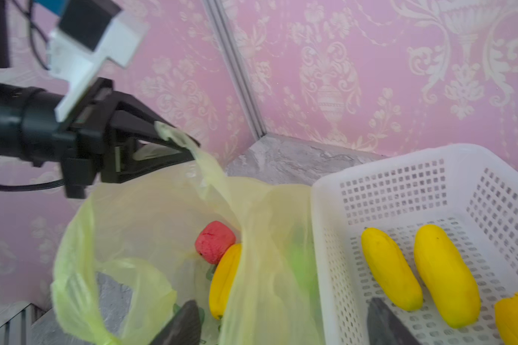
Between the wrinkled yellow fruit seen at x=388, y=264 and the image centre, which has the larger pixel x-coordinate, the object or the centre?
the object
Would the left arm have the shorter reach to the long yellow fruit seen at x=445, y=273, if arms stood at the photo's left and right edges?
no
